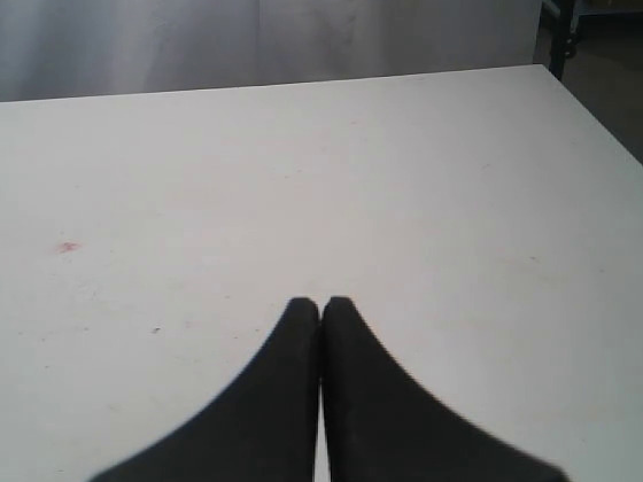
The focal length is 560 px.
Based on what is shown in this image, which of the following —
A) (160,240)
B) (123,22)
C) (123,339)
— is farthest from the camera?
(123,22)

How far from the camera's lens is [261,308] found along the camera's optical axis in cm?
37.6

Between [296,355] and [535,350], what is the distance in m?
0.285

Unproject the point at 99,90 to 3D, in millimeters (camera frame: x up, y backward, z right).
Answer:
(221, -816, -324)

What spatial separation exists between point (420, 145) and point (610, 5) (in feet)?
8.516

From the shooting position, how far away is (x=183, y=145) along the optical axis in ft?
1.828

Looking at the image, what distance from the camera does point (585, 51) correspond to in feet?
8.093

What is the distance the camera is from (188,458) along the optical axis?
0.200ft

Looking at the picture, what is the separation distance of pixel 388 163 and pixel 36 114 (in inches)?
15.82

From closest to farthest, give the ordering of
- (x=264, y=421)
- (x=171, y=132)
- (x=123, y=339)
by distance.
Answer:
(x=264, y=421), (x=123, y=339), (x=171, y=132)

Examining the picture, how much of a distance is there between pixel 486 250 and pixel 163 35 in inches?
22.50

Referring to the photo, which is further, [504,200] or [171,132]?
[171,132]

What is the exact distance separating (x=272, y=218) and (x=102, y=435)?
0.677ft

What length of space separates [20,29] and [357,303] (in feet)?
2.219

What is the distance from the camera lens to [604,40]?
255.7 cm

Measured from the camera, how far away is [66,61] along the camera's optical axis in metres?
0.793

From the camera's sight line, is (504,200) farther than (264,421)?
Yes

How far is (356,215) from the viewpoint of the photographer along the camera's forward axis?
17.84 inches

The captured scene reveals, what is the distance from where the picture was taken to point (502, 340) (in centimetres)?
34.8

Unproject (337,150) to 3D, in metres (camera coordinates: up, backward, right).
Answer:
(0.086, -0.537, 0.015)

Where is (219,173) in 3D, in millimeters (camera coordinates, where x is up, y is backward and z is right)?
(61, -512, -93)

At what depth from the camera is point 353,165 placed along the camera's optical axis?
0.513 m

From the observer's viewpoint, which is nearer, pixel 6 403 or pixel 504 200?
pixel 6 403
